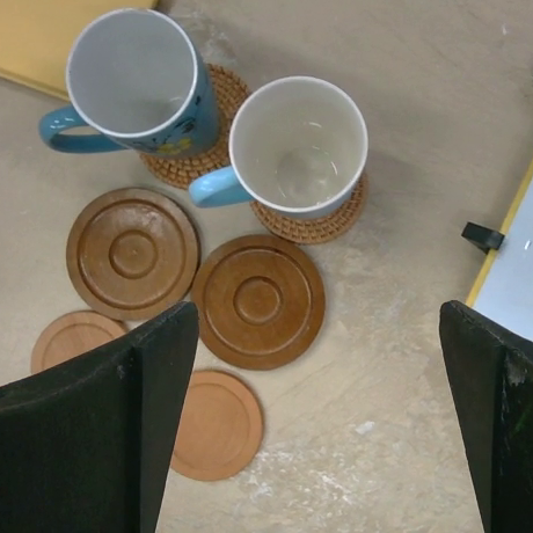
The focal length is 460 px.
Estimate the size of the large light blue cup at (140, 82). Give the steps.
Real size ≈ 8.7 cm
Endpoints: (66, 78), (211, 86)
Size in the image = √((211 - 66)² + (86 - 78)²) = 145 px
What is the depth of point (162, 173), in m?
0.377
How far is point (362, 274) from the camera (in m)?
0.377
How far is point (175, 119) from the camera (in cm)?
27.1
